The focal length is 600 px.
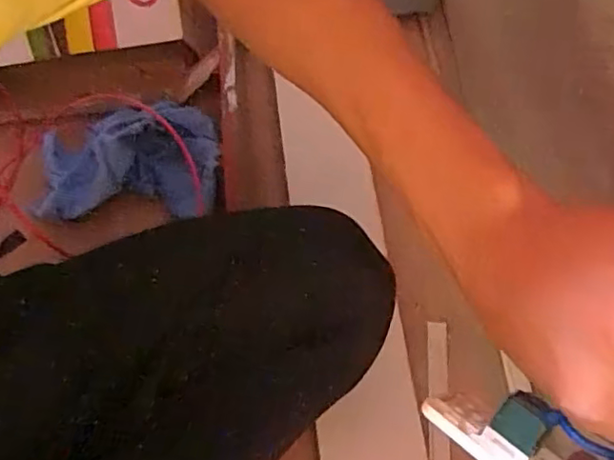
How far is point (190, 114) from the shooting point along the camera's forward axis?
0.67 metres

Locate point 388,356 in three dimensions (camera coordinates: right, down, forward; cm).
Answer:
(8.0, 12.4, 58.7)

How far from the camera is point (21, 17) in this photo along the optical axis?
0.29 metres

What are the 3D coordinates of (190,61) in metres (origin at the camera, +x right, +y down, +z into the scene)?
(-0.137, -0.199, 0.715)

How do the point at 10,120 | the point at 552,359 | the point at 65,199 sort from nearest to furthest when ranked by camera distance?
the point at 552,359, the point at 65,199, the point at 10,120

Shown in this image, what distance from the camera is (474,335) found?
1.873 feet

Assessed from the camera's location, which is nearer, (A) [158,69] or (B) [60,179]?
(B) [60,179]

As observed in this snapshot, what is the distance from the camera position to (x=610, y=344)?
20.6cm

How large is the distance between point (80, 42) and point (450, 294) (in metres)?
0.48

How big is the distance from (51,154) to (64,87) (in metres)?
0.10

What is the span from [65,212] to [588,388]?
55.7 cm

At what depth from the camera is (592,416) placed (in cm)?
21.0

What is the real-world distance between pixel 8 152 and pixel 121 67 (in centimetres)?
16.4

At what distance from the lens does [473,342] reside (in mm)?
570

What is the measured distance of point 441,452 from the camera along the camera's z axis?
0.55 meters

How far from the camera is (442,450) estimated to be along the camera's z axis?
1.794 ft

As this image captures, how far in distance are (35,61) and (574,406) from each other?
67.8 centimetres

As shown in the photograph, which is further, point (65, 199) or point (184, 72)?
point (184, 72)

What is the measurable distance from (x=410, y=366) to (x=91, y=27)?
493 millimetres

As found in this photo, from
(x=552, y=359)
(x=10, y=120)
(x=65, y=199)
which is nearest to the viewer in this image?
(x=552, y=359)

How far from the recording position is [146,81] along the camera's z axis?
2.345 feet

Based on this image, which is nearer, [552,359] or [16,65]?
[552,359]

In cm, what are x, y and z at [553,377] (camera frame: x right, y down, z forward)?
(9.0, 5.4, 21.9)
